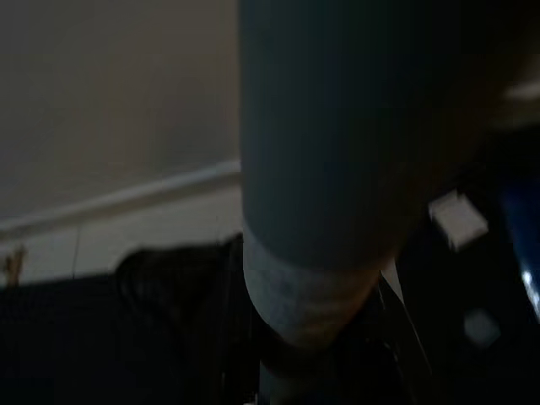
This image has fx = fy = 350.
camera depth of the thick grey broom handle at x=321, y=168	46 millimetres
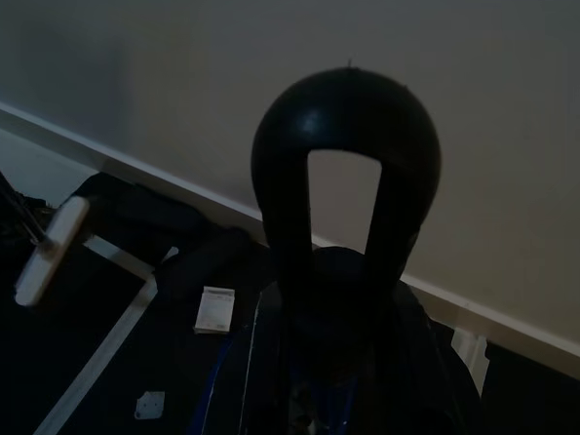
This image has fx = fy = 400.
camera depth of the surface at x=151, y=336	709 millimetres
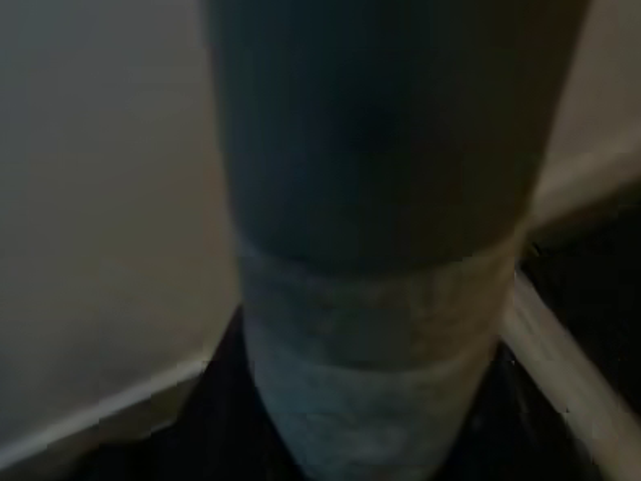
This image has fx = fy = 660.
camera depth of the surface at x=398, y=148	54 millimetres
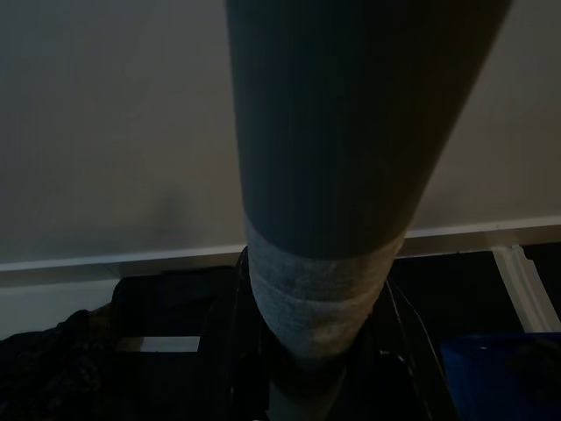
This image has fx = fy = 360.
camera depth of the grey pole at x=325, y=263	54 millimetres
